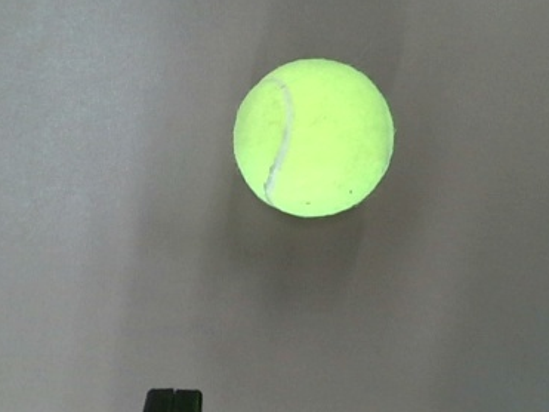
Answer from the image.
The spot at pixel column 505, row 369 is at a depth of 11.3 in.
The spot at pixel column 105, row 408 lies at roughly 9.7 in from the camera.
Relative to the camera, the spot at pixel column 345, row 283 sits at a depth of 10.4 in.
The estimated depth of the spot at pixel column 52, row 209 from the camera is 9.1 in.
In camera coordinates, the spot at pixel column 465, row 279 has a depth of 10.9 in.
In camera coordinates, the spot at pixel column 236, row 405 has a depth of 10.2 in.
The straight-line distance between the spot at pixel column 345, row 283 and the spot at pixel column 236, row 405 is 2.9 in.
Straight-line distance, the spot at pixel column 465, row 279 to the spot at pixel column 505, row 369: 2.0 in.
